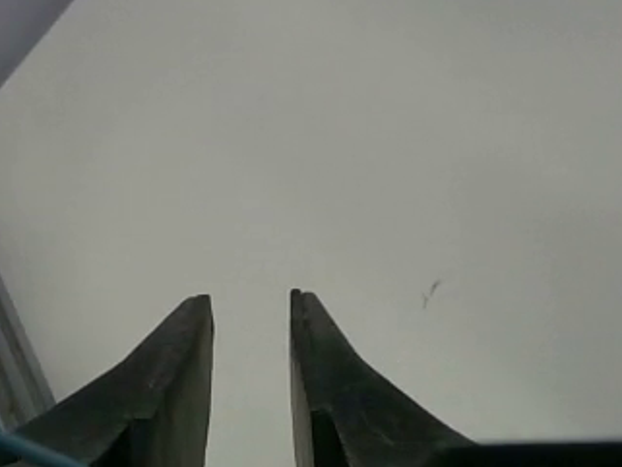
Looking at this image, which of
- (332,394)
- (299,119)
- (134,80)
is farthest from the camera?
(134,80)

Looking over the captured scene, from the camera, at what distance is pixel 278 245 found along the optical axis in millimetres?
377

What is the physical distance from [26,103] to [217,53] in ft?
0.64

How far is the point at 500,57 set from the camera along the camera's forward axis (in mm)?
351

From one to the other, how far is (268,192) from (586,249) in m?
0.16

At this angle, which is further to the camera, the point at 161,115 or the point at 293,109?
the point at 161,115

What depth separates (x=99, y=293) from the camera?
436 millimetres

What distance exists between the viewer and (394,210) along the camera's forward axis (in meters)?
0.35

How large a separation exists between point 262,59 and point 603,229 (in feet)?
0.75

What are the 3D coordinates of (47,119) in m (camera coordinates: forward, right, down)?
(0.550, -0.193, -0.084)

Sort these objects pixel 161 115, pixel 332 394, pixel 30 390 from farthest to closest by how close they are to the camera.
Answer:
pixel 161 115 → pixel 30 390 → pixel 332 394

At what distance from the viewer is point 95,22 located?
569mm

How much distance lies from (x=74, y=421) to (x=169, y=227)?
13.60 inches

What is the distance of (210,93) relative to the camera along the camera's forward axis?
456mm

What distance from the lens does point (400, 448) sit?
0.08 meters

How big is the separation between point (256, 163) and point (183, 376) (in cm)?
30.2

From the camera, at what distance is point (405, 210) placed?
345 mm

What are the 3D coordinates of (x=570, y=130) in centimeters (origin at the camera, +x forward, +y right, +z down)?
(31.6, 10.6, -4.2)

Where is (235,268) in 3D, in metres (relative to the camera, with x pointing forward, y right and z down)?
(0.387, -0.038, 0.017)

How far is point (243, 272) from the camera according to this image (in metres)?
0.38

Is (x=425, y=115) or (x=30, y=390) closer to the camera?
(x=425, y=115)

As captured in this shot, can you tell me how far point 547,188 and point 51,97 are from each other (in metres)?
0.39

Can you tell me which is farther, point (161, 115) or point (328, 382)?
point (161, 115)
